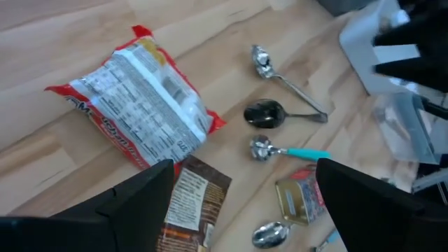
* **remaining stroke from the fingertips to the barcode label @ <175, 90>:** 141 millimetres
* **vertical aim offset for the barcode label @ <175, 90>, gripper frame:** Up 11 millimetres
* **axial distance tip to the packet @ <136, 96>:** 106 millimetres
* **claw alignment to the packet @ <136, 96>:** Left 92 millimetres and up 12 millimetres
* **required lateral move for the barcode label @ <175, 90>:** Left
